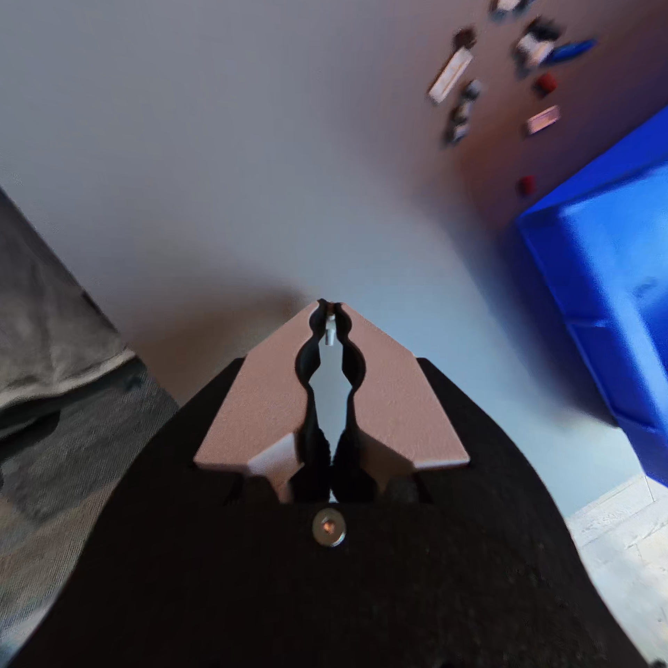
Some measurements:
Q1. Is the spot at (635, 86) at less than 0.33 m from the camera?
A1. Yes.

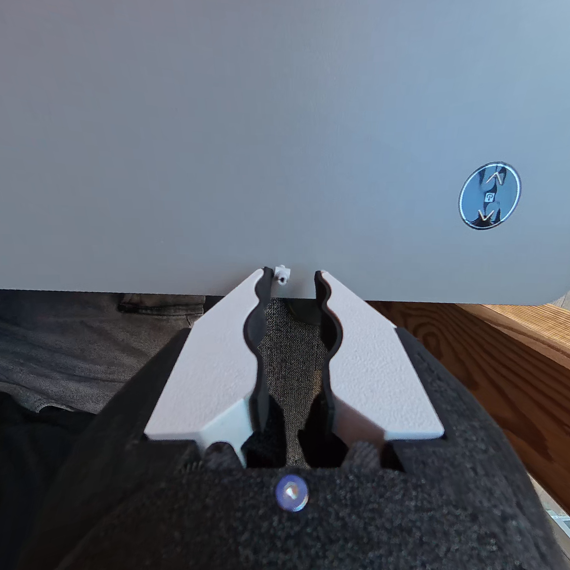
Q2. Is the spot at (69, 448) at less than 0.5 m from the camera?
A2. Yes.

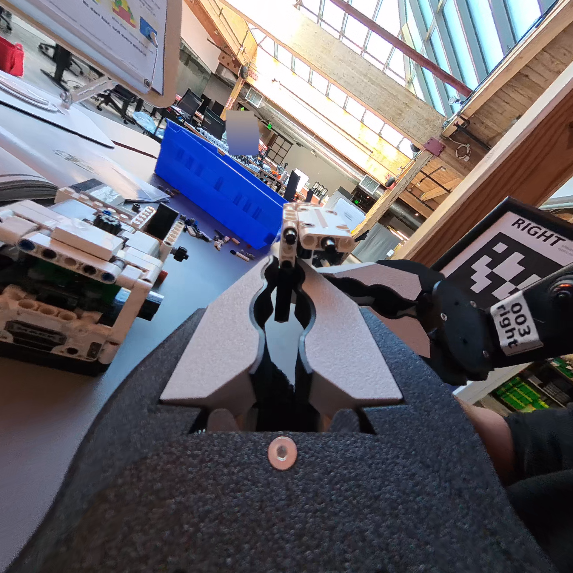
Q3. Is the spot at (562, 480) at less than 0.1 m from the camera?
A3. No.

